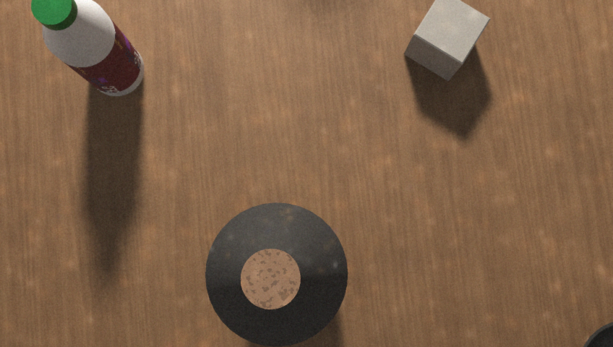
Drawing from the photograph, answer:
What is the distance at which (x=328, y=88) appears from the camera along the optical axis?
0.663 m

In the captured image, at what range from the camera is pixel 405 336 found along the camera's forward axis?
0.635 metres

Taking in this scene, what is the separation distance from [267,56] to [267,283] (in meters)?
0.376

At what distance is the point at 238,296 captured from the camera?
1.214 feet

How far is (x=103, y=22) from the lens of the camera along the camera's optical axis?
53.7cm

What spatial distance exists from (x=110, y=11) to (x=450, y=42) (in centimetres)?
33.7

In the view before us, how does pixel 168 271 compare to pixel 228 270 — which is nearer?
pixel 228 270

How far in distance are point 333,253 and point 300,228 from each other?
2.7 centimetres

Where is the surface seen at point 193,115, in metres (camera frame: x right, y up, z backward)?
(-0.112, 0.057, -0.659)

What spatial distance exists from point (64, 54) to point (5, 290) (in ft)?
0.821

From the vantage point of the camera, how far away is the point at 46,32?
0.520 m

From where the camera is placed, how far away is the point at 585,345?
0.613m

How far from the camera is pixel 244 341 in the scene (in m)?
0.634

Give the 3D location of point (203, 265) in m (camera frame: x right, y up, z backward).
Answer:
(-0.099, -0.089, -0.642)

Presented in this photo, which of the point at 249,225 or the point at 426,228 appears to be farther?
the point at 426,228

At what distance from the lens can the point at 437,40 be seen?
60.5cm

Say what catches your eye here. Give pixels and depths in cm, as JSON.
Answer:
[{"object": "bottle", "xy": [89, 44], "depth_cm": 53.0}]

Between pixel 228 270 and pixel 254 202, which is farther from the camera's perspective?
pixel 254 202
